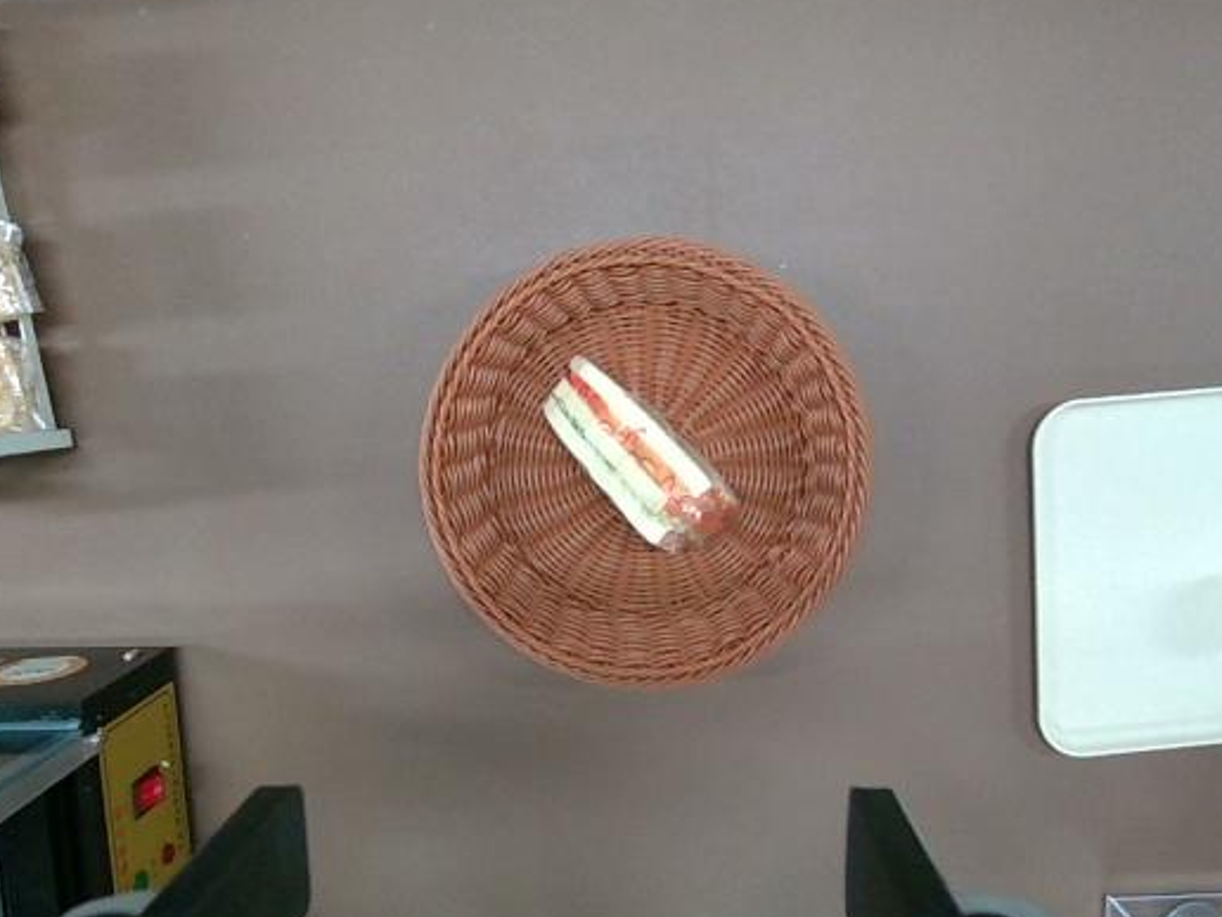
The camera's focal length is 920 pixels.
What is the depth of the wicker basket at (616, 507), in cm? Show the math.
Actual size: about 27.4 cm
Opposite edges: (522, 650), (770, 277)
Size in pixels = sqrt((770 - 522)^2 + (650 - 277)^2) = 448 px
Distance = focal length * actual size / size in pixels = 920 * 27.4 / 448 = 56.3 cm
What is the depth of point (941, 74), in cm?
58.9
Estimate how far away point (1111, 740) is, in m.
0.655
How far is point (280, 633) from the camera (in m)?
0.638
